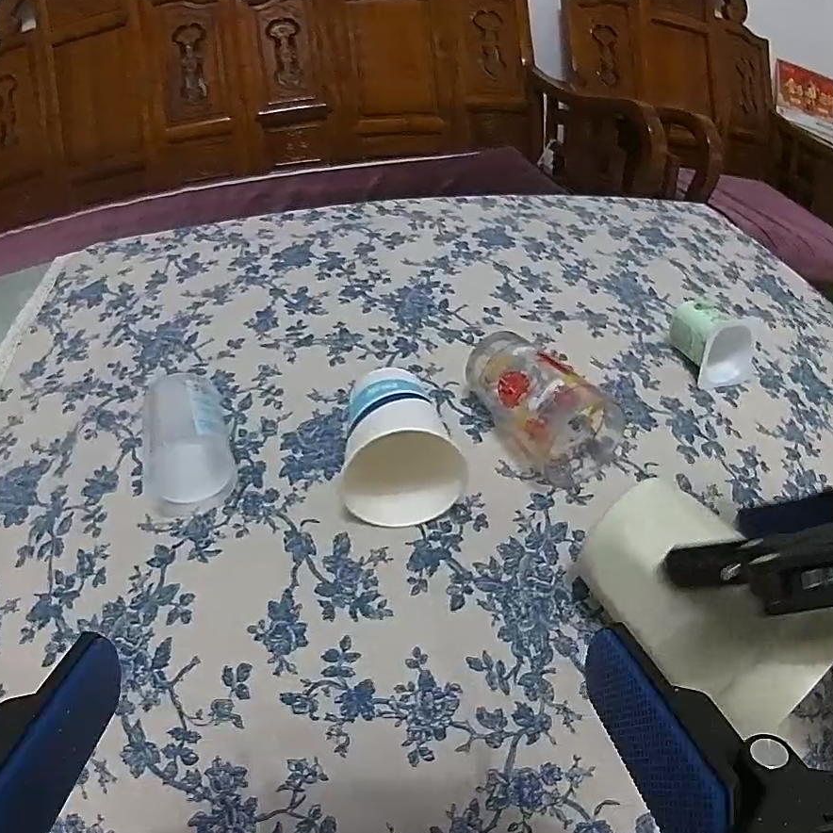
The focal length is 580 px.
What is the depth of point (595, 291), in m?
0.531
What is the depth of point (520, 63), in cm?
112.3
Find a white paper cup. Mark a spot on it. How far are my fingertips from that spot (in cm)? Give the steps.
Where the fingertips would meet: at (354, 620), depth ≈ 13.1 cm
White paper cup: at (405, 469), depth ≈ 32.5 cm
Forward = object depth − fingertip depth = 32.5 − 13.1 = 19.4 cm
Right of the fingertips ≈ 2.9 cm
Down from the fingertips ≈ -3.5 cm
Straight-line distance = √(forward² + right² + down²) = √(19.4² + 2.9² + (-3.5)²) = 19.9 cm
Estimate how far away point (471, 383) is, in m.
0.397
